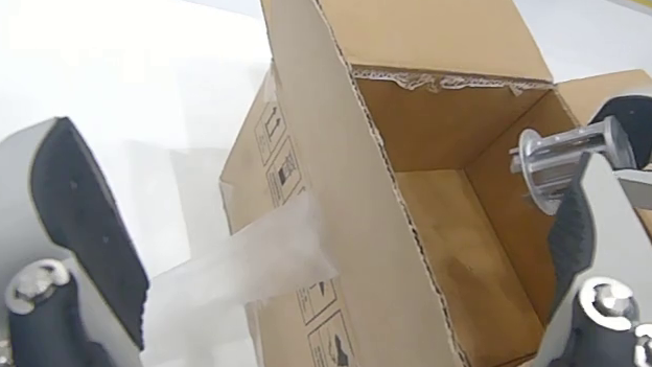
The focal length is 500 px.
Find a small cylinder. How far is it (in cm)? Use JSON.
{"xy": [550, 161], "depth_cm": 30.1}
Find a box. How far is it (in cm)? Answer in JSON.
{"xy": [400, 92], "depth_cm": 43.6}
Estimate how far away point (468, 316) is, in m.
0.471
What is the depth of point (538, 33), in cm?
231.8
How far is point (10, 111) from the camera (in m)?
0.415
